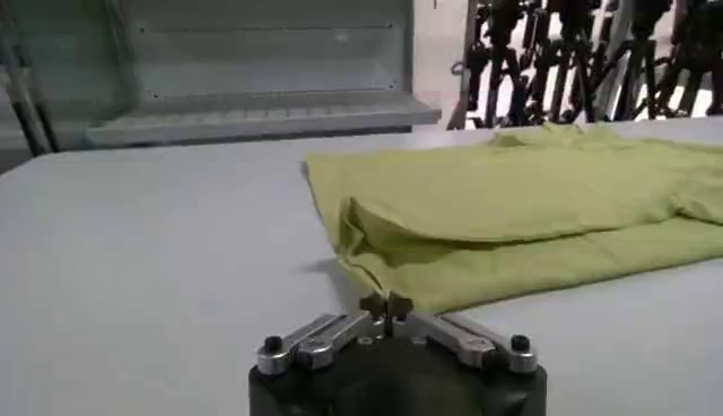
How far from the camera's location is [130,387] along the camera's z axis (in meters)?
0.175

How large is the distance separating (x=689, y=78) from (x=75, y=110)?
6.285 feet

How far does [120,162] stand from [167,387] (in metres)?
0.401

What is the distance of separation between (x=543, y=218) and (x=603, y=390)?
0.178m

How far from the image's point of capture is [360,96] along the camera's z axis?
48.41 inches

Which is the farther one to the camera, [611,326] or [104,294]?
[104,294]

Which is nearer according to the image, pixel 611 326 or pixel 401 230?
pixel 611 326

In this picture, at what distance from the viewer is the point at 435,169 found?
44.0cm

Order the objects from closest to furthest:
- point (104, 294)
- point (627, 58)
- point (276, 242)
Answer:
point (104, 294), point (276, 242), point (627, 58)

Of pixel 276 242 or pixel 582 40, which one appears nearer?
pixel 276 242

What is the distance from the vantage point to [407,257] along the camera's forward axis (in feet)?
0.890

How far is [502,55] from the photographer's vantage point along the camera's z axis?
1.143 m

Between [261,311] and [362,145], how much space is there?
350mm

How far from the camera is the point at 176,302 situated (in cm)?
23.0

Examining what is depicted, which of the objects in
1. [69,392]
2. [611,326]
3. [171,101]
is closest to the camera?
[69,392]

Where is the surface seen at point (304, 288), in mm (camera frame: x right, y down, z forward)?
(-38, 49, 242)

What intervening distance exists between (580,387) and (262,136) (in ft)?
3.187

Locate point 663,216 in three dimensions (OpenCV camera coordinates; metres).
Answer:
(0.270, 0.003, 0.331)

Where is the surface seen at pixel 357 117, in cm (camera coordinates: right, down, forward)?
(-1.4, -25.9, 101.0)

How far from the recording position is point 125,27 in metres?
1.119

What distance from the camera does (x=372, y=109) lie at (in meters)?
1.064

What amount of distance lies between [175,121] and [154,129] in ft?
0.205

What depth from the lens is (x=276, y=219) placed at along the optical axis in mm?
329
